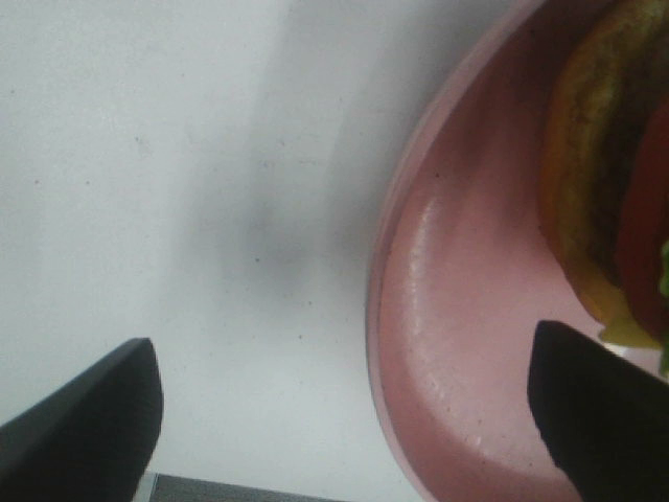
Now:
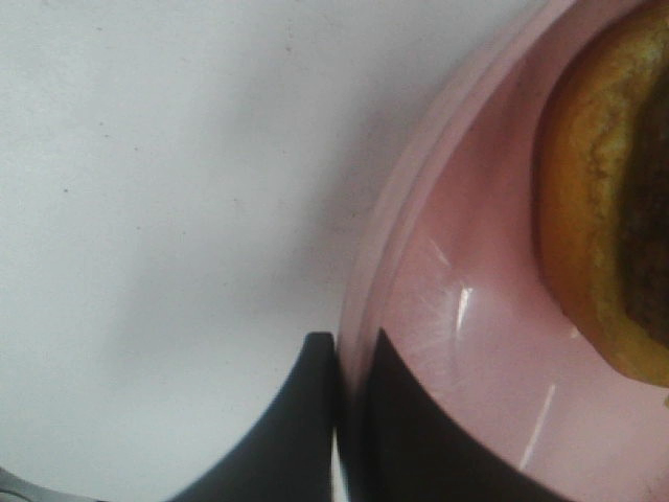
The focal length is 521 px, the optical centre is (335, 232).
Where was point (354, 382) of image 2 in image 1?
on the gripper
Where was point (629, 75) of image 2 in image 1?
moved
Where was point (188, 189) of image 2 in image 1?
[67, 135]
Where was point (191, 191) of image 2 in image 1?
[71, 137]
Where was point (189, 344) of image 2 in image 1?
[116, 306]
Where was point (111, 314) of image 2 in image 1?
[23, 281]
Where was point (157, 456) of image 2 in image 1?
hidden
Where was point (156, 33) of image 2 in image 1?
out of view
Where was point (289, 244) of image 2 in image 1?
[203, 186]
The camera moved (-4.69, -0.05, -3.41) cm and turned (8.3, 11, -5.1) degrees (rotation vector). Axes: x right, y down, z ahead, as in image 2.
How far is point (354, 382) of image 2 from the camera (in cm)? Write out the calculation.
In image 1: it moves with the camera, so can't triangulate
Depth by eye ~ 9.4 cm
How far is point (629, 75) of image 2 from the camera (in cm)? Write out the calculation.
In image 1: it moved, so can't triangulate
Depth by eye ~ 11.7 cm
